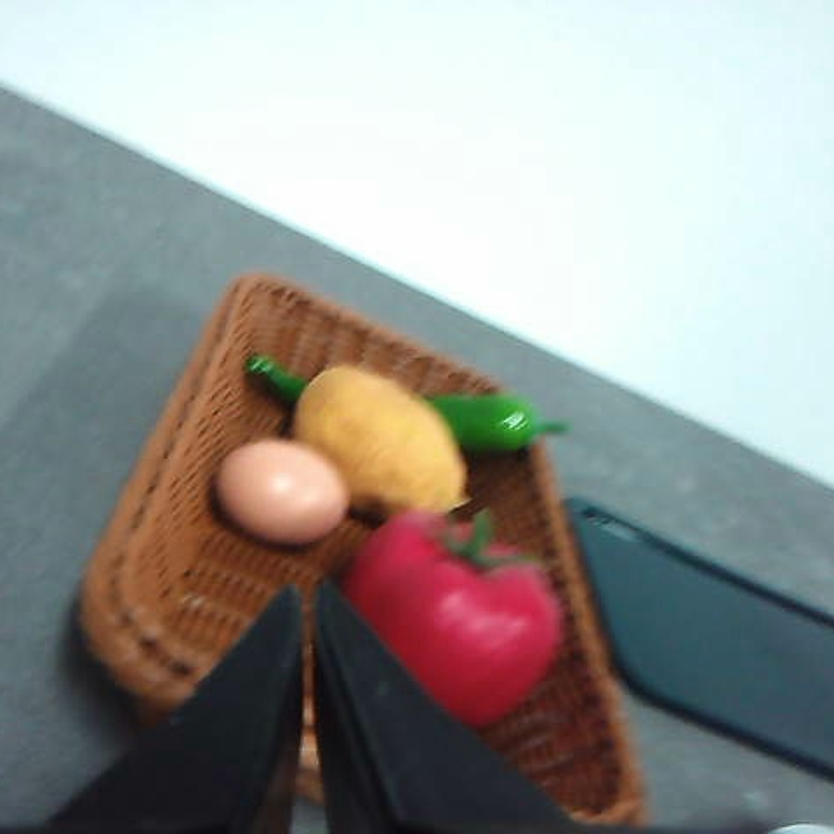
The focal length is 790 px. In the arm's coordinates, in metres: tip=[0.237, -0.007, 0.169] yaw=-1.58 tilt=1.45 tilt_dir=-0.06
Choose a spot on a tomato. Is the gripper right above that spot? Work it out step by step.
Tomato: at (454, 619)
Spot straight below the gripper: below the image
Offset right in the image: about 0.087 m
Offset up in the image: about 0.111 m
Image right, in the arm's axes = (cos(yaw), sin(yaw)) = (cos(-1.58), sin(-1.58)) = (-0.009, -1.000)
Image up, in the arm's axes = (-sin(yaw), cos(yaw)) = (1.000, -0.009)
Move = offset right * image right + offset up * image up = 0.087 * (-0.009, -1.000) + 0.111 * (1.000, -0.009) = (0.110, -0.088) m
Target = tip + move = (0.237, -0.007) + (0.110, -0.088) = (0.347, -0.095) m
Length of the move = sqrt(0.110^2 + (-0.088)^2) = 0.141 m
Lined up (within 0.02 m)? 0.141 >= 0.02, so no
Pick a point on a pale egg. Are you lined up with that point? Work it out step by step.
Pale egg: at (284, 490)
Spot straight below the gripper: below the image
Offset right in the image: about 0.029 m
Offset up in the image: about 0.180 m
Image right, in the arm's axes = (cos(yaw), sin(yaw)) = (cos(-1.58), sin(-1.58)) = (-0.009, -1.000)
Image up, in the arm's axes = (-sin(yaw), cos(yaw)) = (1.000, -0.009)
Move = offset right * image right + offset up * image up = 0.029 * (-0.009, -1.000) + 0.180 * (1.000, -0.009) = (0.180, -0.031) m
Target = tip + move = (0.237, -0.007) + (0.180, -0.031) = (0.417, -0.038) m
Length of the move = sqrt(0.180^2 + (-0.031)^2) = 0.183 m
Lined up (within 0.02 m)? 0.183 >= 0.02, so no
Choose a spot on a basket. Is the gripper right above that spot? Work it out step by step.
Basket: at (174, 575)
Spot straight below the gripper: below the image
Offset right in the image: about -0.001 m
Offset up in the image: about 0.142 m
Image right, in the arm's axes = (cos(yaw), sin(yaw)) = (cos(-1.58), sin(-1.58)) = (-0.009, -1.000)
Image up, in the arm's axes = (-sin(yaw), cos(yaw)) = (1.000, -0.009)
Move = offset right * image right + offset up * image up = -0.001 * (-0.009, -1.000) + 0.142 * (1.000, -0.009) = (0.142, 0.000) m
Target = tip + move = (0.237, -0.007) + (0.142, 0.000) = (0.379, -0.007) m
Length of the move = sqrt(0.142^2 + 0.000^2) = 0.142 m
Lined up (within 0.02 m)? 0.142 >= 0.02, so no
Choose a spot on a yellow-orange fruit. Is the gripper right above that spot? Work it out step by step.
Yellow-orange fruit: at (379, 435)
Spot straight below the gripper: below the image
Offset right in the image: about 0.068 m
Offset up in the image: about 0.225 m
Image right, in the arm's axes = (cos(yaw), sin(yaw)) = (cos(-1.58), sin(-1.58)) = (-0.009, -1.000)
Image up, in the arm's axes = (-sin(yaw), cos(yaw)) = (1.000, -0.009)
Move = offset right * image right + offset up * image up = 0.068 * (-0.009, -1.000) + 0.225 * (1.000, -0.009) = (0.224, -0.070) m
Target = tip + move = (0.237, -0.007) + (0.224, -0.070) = (0.461, -0.077) m
Length of the move = sqrt(0.224^2 + (-0.070)^2) = 0.235 m
Lined up (within 0.02 m)? 0.235 >= 0.02, so no
